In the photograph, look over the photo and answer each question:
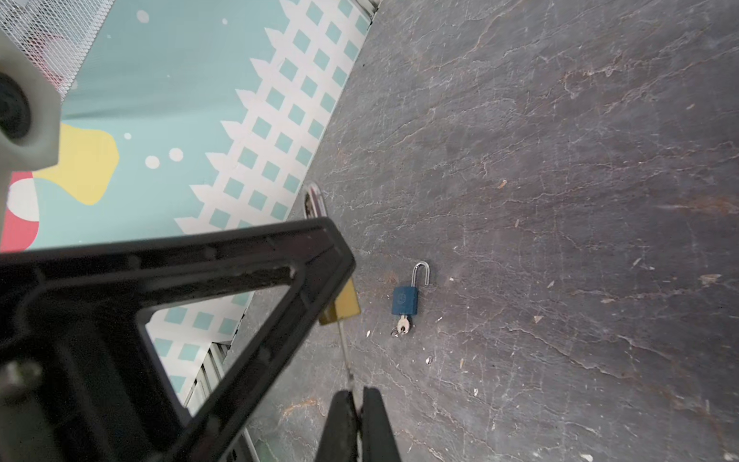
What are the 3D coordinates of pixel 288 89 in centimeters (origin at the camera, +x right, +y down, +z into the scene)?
(-16.1, -26.0, 62.5)

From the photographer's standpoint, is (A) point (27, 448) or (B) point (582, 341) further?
(B) point (582, 341)

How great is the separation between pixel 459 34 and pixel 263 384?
451 mm

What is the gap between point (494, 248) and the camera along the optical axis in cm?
27.2

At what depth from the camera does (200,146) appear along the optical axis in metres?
0.550

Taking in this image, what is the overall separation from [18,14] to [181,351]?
50.2 cm

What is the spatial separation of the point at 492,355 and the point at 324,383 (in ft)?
0.649

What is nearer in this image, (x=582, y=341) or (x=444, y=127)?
(x=582, y=341)

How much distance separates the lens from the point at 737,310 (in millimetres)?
167

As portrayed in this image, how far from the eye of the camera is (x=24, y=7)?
0.305m

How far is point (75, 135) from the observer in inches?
17.84

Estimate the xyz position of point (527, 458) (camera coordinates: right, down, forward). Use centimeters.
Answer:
(9.9, 13.4, 20.6)

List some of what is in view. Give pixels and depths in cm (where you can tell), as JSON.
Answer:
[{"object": "brass padlock", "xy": [341, 305], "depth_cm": 8.6}, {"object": "slim dark-grey key", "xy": [344, 353]}]

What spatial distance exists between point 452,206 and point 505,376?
0.149m

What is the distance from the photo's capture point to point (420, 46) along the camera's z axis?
46.7 centimetres

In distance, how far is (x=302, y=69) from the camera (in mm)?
635

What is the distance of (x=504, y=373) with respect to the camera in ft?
0.762
